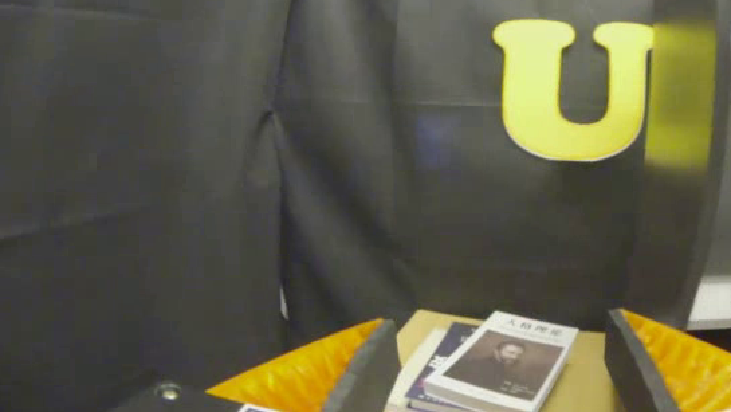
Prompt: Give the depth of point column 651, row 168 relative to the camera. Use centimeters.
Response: Approximately 52.0 cm.

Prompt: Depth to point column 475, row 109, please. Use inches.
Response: Maybe 32.6 in.

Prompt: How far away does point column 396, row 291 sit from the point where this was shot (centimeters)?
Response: Approximately 104.2 cm.

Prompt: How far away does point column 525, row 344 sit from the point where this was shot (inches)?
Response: Estimated at 26.3 in.

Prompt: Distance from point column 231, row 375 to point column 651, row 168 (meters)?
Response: Best guess: 1.017 m.

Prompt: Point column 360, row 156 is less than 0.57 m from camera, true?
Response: nope

